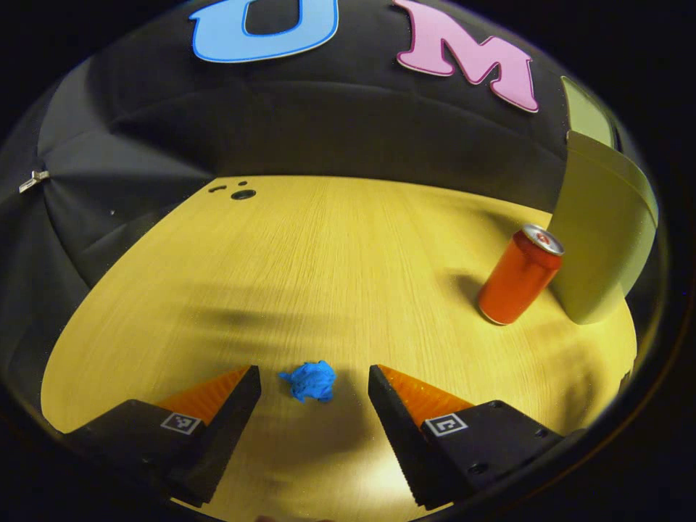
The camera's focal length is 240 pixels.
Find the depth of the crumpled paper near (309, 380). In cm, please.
About 14.1 centimeters.
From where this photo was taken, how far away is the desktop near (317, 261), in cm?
About 27.1 centimeters.
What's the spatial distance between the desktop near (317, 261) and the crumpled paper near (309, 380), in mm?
About 161 millimeters.
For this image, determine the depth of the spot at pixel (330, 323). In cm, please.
About 20.2 centimeters.
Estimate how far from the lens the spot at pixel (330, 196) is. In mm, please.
About 430 millimeters.
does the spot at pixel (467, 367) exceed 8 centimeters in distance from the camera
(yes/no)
Yes.
